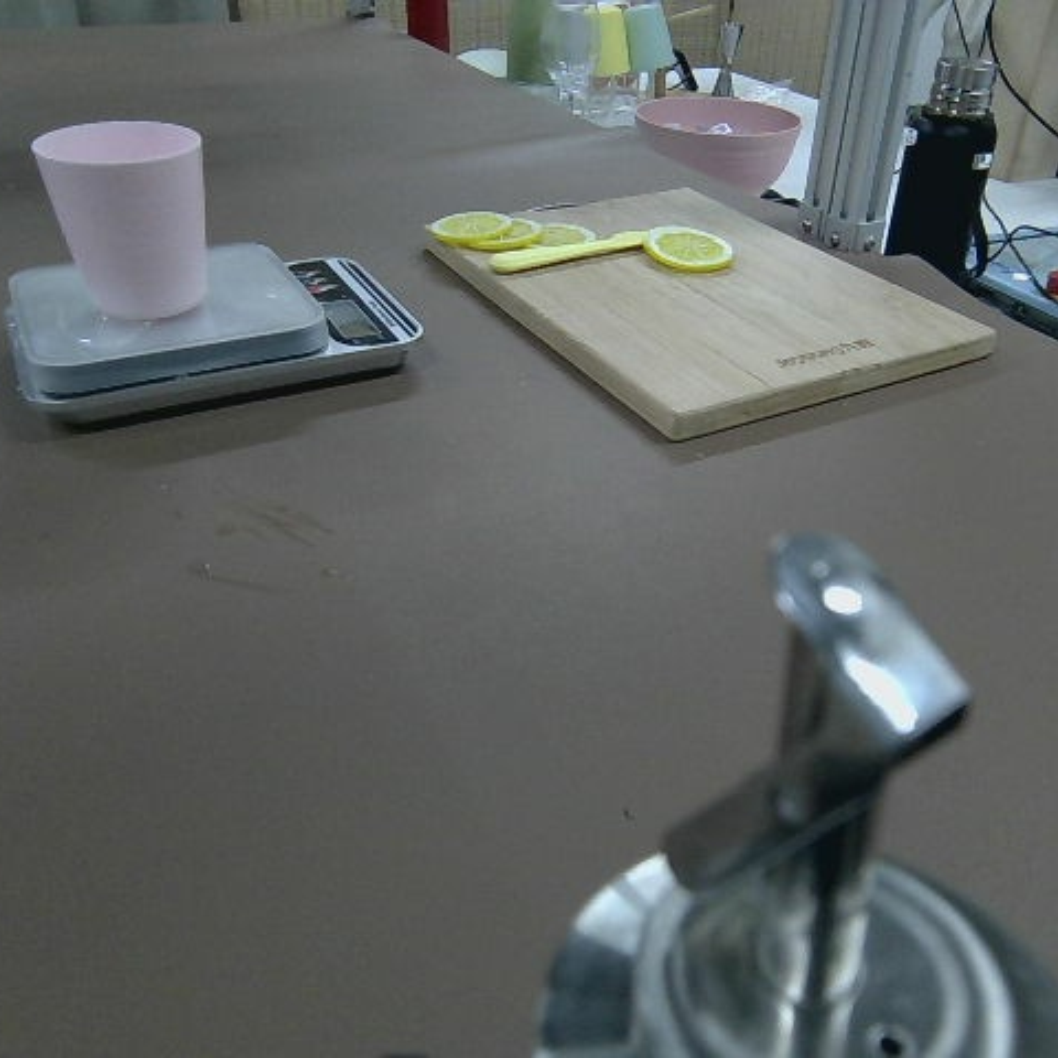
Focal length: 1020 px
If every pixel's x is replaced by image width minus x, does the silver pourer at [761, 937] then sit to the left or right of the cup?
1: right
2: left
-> 2
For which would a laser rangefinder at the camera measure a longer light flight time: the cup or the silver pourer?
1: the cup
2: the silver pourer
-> 1
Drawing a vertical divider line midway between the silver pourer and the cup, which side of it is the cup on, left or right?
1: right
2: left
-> 2
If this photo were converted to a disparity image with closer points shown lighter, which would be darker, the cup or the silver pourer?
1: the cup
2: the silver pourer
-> 1
